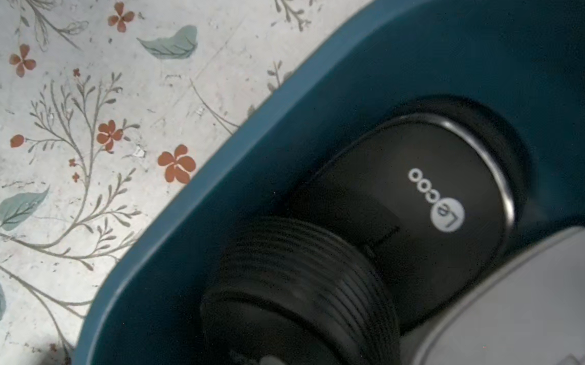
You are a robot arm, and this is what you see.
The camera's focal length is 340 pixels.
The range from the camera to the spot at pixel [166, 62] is 15.8 centimetres.
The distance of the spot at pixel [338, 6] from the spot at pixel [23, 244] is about 17.7 centimetres.
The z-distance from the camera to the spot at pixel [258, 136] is 7.3 centimetres.
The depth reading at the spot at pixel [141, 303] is 8.6 centimetres.
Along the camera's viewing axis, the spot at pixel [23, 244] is 16.8 centimetres out.
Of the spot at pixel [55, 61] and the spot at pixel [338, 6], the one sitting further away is the spot at pixel [55, 61].
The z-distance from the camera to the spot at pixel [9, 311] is 16.8 centimetres.
